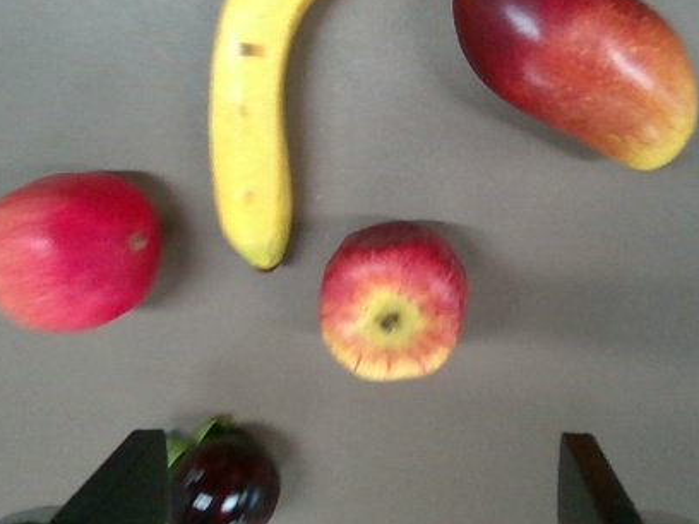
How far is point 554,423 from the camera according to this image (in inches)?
13.97

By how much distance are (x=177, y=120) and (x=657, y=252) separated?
25.1cm

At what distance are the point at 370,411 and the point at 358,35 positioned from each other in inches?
7.82

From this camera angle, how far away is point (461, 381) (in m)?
0.356

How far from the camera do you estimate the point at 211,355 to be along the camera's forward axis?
37.3 cm

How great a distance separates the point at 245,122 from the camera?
0.296 m

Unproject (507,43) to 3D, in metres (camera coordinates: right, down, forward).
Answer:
(0.064, -0.088, 0.258)

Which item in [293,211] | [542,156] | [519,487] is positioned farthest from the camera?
[519,487]

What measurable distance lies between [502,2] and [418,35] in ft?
0.205

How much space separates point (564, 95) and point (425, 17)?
0.085m

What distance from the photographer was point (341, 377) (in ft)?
1.200

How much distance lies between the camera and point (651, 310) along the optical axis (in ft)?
1.081

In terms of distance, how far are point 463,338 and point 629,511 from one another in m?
0.232

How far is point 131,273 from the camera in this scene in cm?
31.5

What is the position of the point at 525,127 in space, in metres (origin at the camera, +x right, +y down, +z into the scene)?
(0.086, -0.066, 0.314)

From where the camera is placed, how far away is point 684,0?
28.7 centimetres

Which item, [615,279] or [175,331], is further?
[175,331]

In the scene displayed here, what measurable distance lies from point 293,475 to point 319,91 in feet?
0.701

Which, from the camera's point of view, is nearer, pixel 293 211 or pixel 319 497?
pixel 293 211

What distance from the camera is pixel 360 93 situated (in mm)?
322

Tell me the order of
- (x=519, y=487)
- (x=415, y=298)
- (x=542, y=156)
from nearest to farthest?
(x=415, y=298) < (x=542, y=156) < (x=519, y=487)

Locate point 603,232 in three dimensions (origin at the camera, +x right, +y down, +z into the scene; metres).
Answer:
(0.127, -0.015, 0.322)
